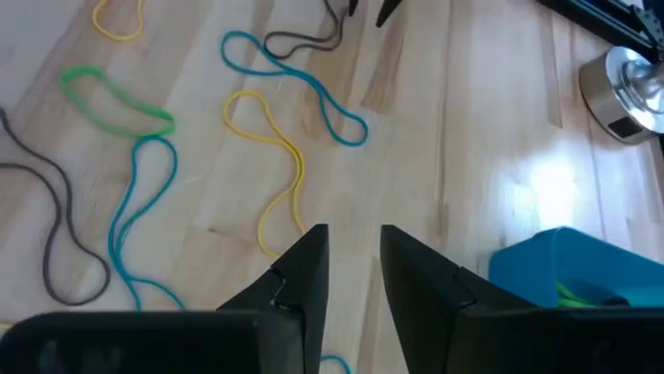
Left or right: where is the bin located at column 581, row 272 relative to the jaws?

right

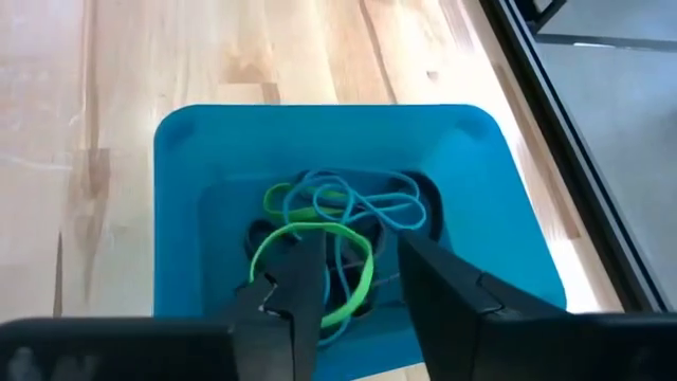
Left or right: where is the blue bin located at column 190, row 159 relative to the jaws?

left

